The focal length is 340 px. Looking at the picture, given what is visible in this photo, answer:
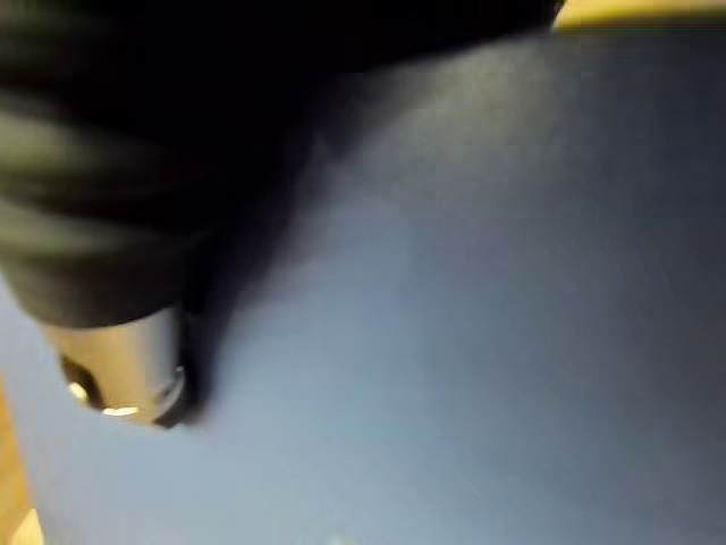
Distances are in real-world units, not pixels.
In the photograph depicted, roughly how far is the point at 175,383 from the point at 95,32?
95 mm

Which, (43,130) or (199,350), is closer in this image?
(43,130)

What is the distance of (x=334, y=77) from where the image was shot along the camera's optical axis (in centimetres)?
6.7

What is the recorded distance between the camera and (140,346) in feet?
0.317

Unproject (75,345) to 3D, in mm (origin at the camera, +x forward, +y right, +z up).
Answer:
(97, -79, -17)

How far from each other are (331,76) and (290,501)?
0.543ft

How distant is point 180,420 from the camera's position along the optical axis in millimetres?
149

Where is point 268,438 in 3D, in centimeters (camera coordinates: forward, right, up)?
(14.5, -3.6, -6.5)

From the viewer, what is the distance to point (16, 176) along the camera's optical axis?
0.096m

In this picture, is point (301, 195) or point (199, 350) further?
point (199, 350)

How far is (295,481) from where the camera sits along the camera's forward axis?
14.9 centimetres

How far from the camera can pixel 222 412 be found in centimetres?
14.8

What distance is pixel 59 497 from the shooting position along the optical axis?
18.3 centimetres

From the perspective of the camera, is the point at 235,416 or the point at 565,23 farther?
the point at 235,416

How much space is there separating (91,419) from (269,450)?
0.104 meters

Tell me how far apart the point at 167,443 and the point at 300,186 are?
140mm

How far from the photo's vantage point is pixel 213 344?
141 millimetres
